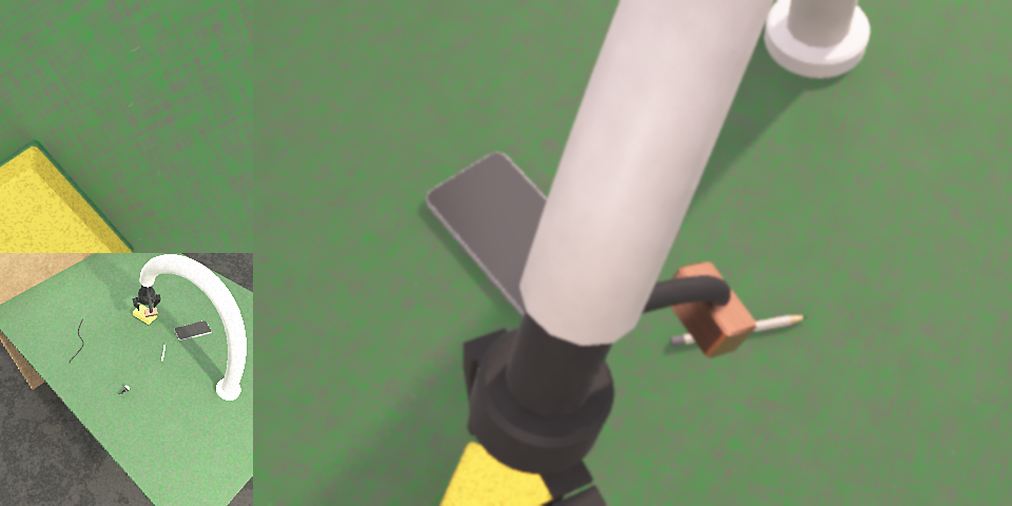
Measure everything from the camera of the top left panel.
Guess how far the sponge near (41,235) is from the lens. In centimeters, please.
17.2 centimeters
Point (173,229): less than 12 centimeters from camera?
no
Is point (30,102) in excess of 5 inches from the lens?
yes
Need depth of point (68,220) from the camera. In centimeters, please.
17.0 centimeters
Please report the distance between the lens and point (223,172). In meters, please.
0.207 meters
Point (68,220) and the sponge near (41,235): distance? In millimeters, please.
17 millimeters
